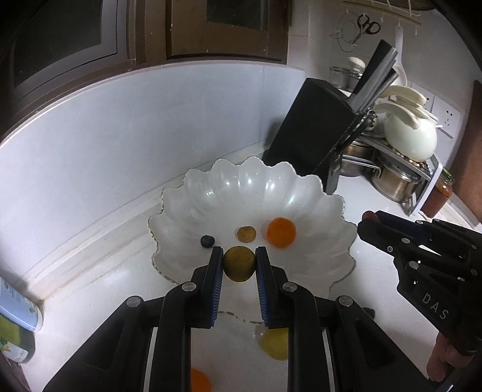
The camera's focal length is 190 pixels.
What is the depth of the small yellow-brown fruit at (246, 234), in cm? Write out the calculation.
True size ≈ 3.0 cm
Edges: (235, 234), (256, 234)
Size in the image = 256 - 235 = 21 px
Depth = focal length · true size / size in the image = 190 · 3.0 / 21 = 27.1 cm
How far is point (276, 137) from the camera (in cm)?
35.4
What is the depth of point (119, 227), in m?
0.25
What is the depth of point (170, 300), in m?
0.06
